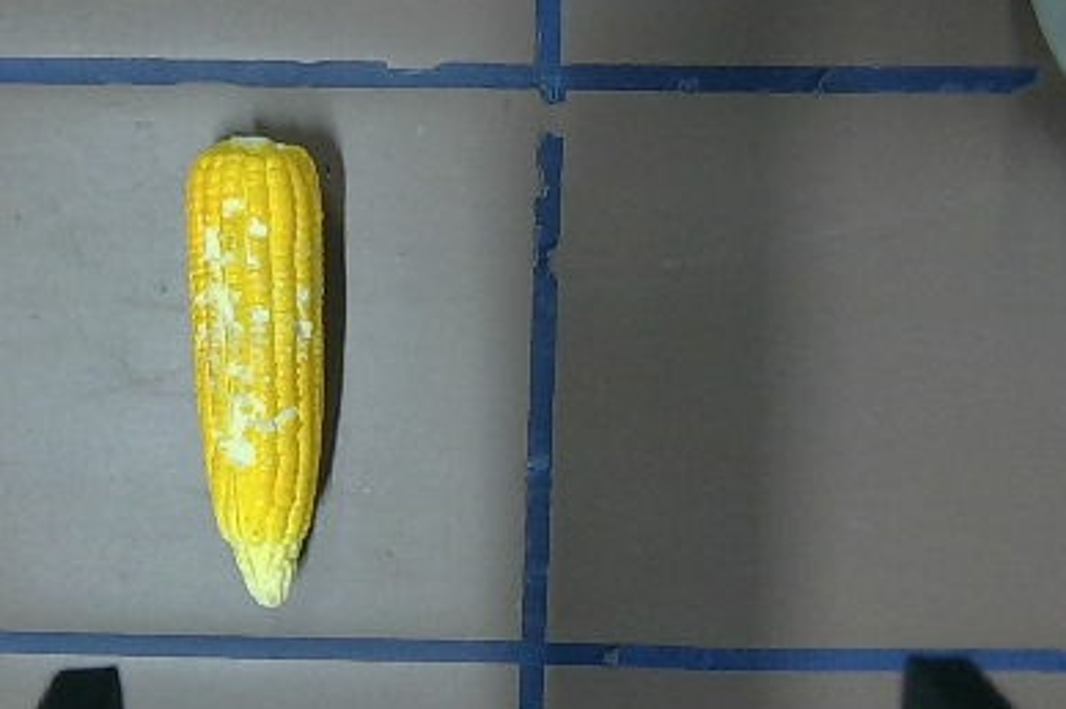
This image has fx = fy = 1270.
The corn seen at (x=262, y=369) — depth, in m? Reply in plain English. The distance from the camera to the corn seen at (x=262, y=369) is 0.475 meters.
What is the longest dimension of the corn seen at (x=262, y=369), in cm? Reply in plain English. The longest visible dimension of the corn seen at (x=262, y=369) is 18.7 centimeters.
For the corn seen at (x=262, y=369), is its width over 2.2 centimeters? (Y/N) Y.
